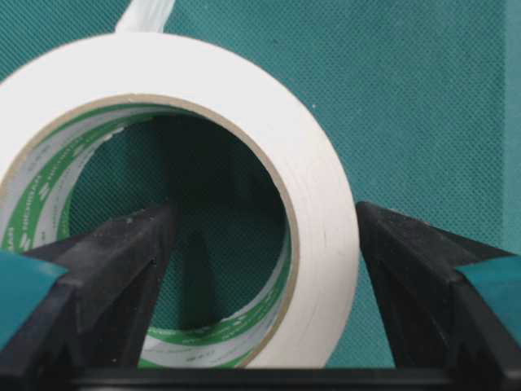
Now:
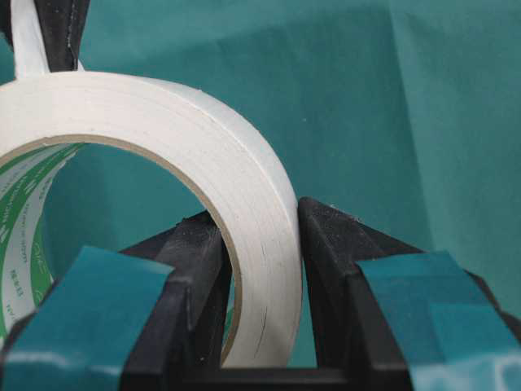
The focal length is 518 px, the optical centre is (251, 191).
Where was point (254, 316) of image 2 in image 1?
moved
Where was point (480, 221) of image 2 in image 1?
out of view
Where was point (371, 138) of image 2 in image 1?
[445, 147]
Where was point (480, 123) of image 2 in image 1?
out of view
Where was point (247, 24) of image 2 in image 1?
out of view
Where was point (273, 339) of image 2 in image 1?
moved
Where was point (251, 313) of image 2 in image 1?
moved
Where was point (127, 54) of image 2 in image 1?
out of view
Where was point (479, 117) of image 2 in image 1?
out of view
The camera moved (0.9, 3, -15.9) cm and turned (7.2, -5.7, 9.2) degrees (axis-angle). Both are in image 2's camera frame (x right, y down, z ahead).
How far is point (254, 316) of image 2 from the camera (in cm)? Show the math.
In image 1: it moved, so can't triangulate
Depth by eye ≈ 12.8 cm
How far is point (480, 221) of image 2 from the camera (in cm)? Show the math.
In image 1: out of view, so can't triangulate
Depth by eye ≈ 33.4 cm
